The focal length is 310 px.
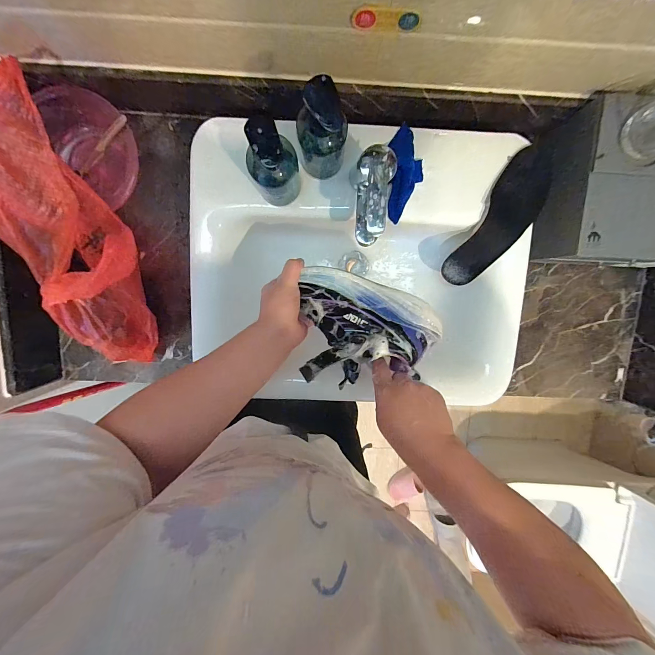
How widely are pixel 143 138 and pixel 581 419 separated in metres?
1.90

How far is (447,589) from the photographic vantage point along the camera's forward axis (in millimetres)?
217

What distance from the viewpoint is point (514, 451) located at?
150.4 cm

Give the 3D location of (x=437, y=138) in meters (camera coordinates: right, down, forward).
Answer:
(0.170, -0.293, 0.483)

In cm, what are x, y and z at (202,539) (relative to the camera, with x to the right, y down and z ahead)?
(-7.0, 11.9, 17.6)

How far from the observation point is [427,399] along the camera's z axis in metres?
0.36

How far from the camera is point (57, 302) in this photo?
0.42 metres

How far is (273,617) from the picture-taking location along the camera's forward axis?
6.38 inches

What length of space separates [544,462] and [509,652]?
154.8 cm

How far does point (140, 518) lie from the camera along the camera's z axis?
17.6 centimetres

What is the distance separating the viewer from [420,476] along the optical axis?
34.7 cm

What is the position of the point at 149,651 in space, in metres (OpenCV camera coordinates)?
(-0.073, 0.133, 0.128)

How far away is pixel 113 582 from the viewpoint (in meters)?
0.14

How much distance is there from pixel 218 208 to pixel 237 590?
0.48 metres

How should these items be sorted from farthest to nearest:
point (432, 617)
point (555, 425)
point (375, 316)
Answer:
point (555, 425) > point (375, 316) > point (432, 617)

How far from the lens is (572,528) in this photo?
105.3 cm

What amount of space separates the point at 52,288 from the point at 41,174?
163mm

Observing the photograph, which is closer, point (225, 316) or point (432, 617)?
point (432, 617)

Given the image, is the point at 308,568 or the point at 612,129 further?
the point at 612,129

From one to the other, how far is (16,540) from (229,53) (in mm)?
551

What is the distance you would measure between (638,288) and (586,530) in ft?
3.17

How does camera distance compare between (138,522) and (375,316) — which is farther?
(375,316)

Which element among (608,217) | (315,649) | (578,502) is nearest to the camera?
(315,649)
